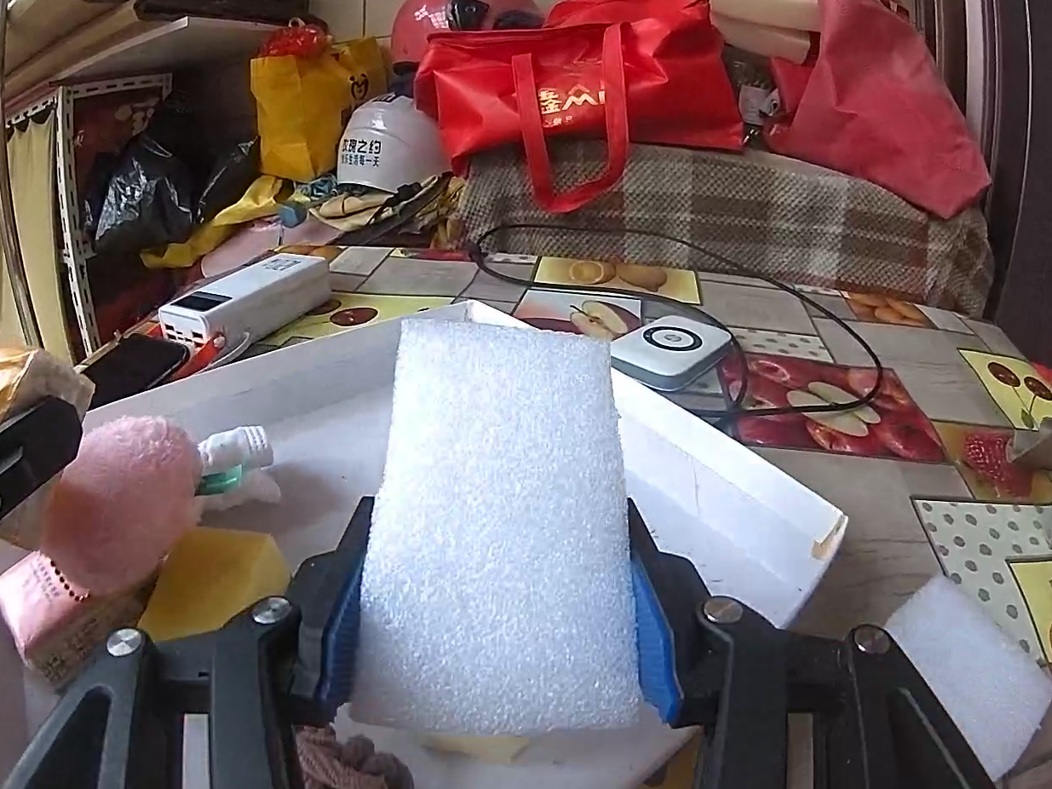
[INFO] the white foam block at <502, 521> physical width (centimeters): 5.0
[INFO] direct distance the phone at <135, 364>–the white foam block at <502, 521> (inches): 12.2
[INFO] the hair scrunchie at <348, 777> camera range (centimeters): 9.1
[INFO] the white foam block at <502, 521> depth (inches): 3.9
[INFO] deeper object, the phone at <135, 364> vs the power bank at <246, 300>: power bank
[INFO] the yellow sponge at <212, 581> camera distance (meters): 0.141
